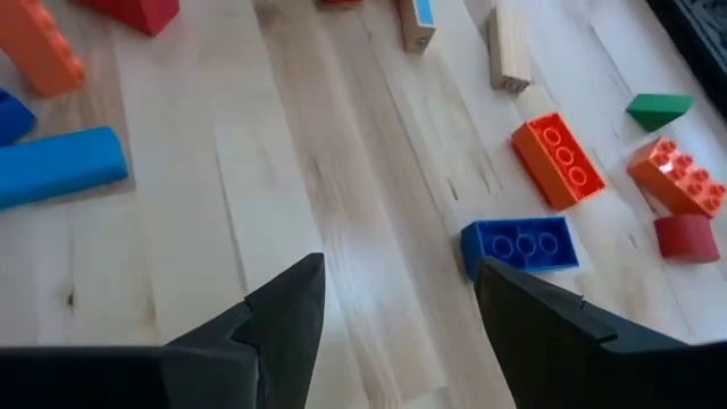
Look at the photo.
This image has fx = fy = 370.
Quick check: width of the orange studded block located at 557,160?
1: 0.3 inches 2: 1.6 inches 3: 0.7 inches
2
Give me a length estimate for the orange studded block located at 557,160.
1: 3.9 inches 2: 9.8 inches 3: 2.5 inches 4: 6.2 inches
3
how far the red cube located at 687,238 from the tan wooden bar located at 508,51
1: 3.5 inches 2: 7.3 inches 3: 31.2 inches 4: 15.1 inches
2
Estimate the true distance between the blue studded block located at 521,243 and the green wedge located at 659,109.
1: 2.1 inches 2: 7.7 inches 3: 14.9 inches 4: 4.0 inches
2
